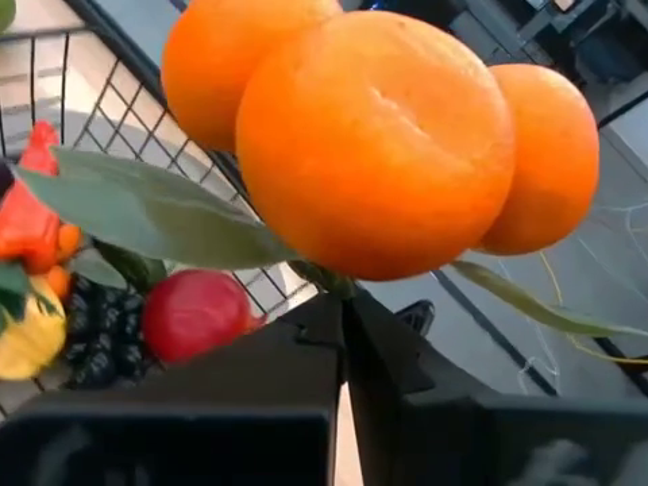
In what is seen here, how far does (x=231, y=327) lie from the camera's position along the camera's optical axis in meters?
0.311

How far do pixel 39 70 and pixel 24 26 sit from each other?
0.061 meters

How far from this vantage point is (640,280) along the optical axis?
2.849 m

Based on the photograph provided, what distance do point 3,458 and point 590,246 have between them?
3.067m

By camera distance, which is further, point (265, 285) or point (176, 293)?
point (265, 285)

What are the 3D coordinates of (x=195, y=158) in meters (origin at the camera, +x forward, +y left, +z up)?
(0.452, 0.138, 0.090)

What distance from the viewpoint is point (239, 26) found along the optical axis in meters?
0.088

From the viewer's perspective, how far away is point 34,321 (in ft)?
0.848

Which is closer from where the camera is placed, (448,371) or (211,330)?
(448,371)

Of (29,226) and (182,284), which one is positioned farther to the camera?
(182,284)

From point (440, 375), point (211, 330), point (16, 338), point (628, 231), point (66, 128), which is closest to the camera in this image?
point (440, 375)

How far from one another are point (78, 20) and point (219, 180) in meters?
0.237

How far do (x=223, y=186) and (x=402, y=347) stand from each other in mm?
418

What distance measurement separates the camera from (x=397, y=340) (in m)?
0.076

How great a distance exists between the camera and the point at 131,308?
31.2cm

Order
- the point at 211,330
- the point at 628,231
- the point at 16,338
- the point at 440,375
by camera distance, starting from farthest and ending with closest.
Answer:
the point at 628,231, the point at 211,330, the point at 16,338, the point at 440,375

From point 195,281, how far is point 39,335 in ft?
0.342

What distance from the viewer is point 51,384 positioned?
0.954 ft

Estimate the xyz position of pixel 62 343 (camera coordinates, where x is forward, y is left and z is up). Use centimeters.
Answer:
(28.4, 18.0, -6.9)

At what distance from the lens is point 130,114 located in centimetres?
43.4

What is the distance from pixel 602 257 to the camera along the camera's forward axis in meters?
2.678

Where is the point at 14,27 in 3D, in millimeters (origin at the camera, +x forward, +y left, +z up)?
(410, 312, 217)

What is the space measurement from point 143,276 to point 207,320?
5.8 cm
